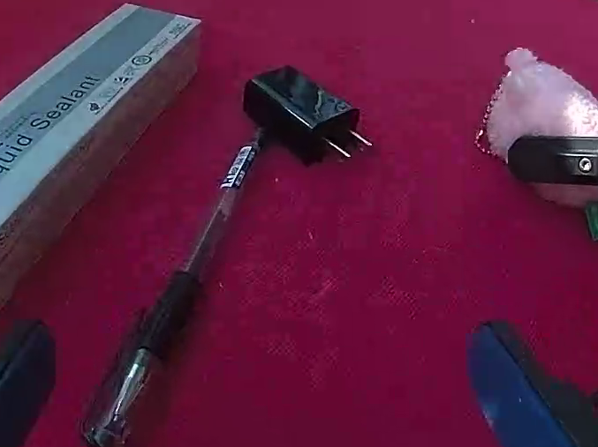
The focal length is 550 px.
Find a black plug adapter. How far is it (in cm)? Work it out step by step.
Position in the image: (299, 110)
Endpoints: (248, 81), (353, 151)
Size in the image = sqrt((353 - 248)^2 + (151 - 81)^2) = 126 px
Actual size: about 5.4 cm
Distance = focal length * actual size / size in the image = 550 * 5.4 / 126 = 23.6 cm
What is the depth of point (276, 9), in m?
0.335
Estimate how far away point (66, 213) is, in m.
0.181
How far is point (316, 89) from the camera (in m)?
0.231
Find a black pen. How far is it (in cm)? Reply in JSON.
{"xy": [171, 304], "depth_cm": 15.7}
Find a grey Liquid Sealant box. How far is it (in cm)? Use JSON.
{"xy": [39, 163], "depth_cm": 16.6}
